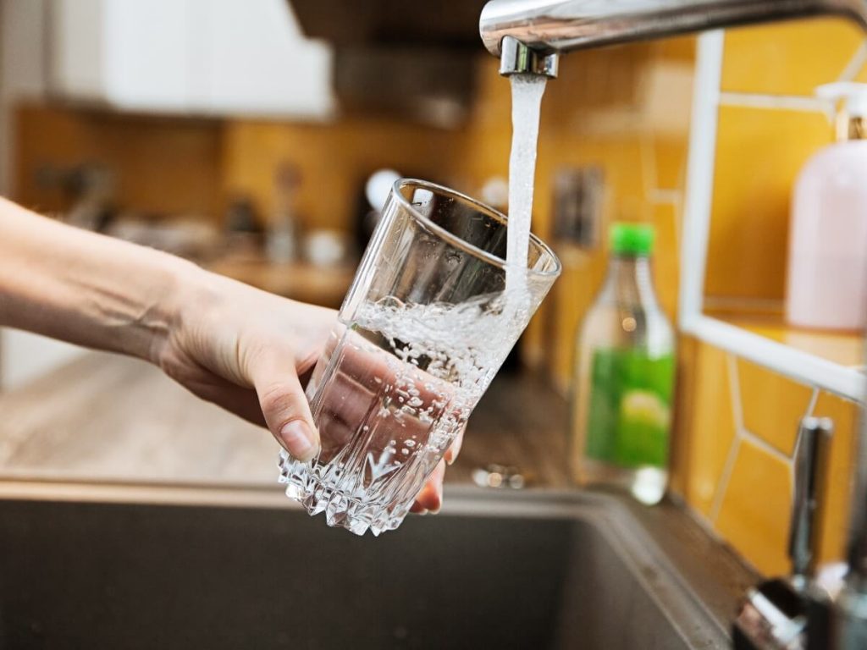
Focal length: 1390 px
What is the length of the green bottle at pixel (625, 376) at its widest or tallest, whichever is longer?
~0.220 meters
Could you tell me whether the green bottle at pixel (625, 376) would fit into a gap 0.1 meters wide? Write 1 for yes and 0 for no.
1
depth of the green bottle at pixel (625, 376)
~1.166 meters
